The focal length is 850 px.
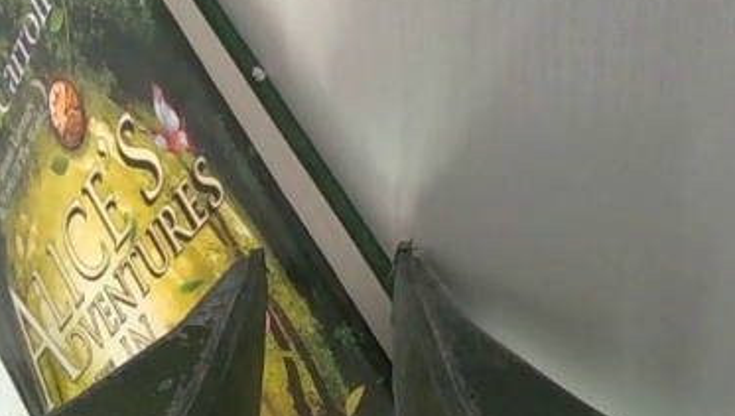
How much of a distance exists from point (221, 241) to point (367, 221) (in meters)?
0.039

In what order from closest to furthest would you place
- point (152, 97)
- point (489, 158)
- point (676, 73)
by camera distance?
1. point (676, 73)
2. point (489, 158)
3. point (152, 97)

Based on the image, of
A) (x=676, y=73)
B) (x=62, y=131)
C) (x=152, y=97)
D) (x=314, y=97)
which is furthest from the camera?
(x=62, y=131)

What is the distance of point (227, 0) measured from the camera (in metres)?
0.163

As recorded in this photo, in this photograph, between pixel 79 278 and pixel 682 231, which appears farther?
pixel 79 278

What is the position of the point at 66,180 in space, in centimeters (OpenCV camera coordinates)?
(-8.0, -0.7, 22.1)

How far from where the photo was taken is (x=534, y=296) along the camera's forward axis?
12.8 centimetres

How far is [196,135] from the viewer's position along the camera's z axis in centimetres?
17.3

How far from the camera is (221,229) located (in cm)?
17.5

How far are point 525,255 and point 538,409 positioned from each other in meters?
0.044

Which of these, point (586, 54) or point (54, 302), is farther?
point (54, 302)

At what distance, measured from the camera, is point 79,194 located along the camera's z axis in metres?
0.216

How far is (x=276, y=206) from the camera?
160 mm

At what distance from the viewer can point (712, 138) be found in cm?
9.7

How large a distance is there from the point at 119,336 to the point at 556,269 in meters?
0.132

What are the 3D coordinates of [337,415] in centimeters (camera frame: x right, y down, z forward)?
(-0.6, 3.9, 16.3)

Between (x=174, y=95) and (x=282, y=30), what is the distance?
34mm

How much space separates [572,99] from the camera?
0.110m

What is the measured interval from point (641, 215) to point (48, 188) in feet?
0.561

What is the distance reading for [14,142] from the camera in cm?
23.8

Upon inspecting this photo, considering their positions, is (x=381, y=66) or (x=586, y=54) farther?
(x=381, y=66)

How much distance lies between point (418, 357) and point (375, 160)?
5.0 cm

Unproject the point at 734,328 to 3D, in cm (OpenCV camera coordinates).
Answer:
(4.4, 1.4, 10.4)
